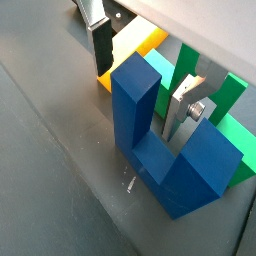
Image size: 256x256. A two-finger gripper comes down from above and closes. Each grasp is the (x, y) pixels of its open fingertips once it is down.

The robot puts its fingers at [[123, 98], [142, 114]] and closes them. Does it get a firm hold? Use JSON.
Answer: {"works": false, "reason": "too_narrow"}

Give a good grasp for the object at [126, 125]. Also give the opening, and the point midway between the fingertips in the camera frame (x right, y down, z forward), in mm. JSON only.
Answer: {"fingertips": [[111, 145], [173, 94]], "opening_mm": 74, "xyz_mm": [18, -7, 145]}

